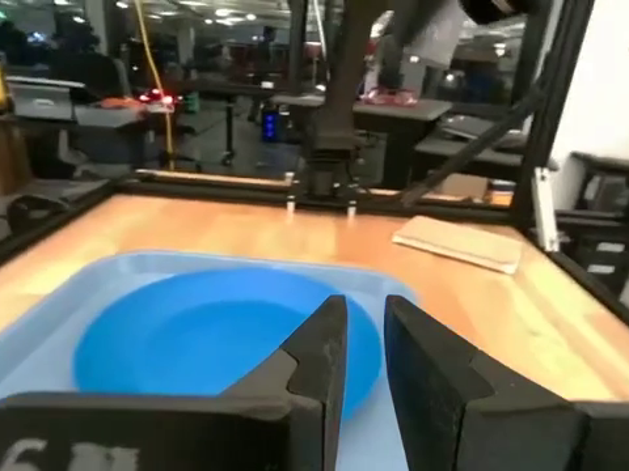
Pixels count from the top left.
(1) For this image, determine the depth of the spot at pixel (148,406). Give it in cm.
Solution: About 3.5 centimeters.
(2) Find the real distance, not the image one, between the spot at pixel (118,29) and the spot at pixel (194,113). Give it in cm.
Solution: About 83.0 centimeters.
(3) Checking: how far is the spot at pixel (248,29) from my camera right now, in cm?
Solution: About 335.2 centimeters.
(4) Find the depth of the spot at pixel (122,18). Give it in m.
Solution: About 3.255 meters.
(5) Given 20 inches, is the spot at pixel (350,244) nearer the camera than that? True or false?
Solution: False.
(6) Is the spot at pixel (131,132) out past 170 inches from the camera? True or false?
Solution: False.
